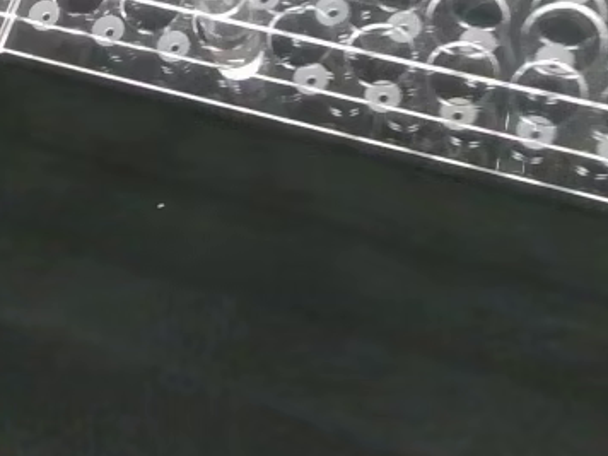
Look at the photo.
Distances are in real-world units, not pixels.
Q1. Next, the distance between the spot at pixel (x=414, y=154) and the spot at pixel (x=204, y=335). Round it.
A1. 9 cm.

Q2. The spot at pixel (x=468, y=453) closer than 53 cm to the lens?
A2. Yes.

Q3. How far is the spot at pixel (x=58, y=424) located from the spot at pixel (x=468, y=453)? Round it.
A3. 12 cm.

Q4. What's the distance to the spot at pixel (x=58, y=424) from the camera position? Round it.
A4. 31 cm.

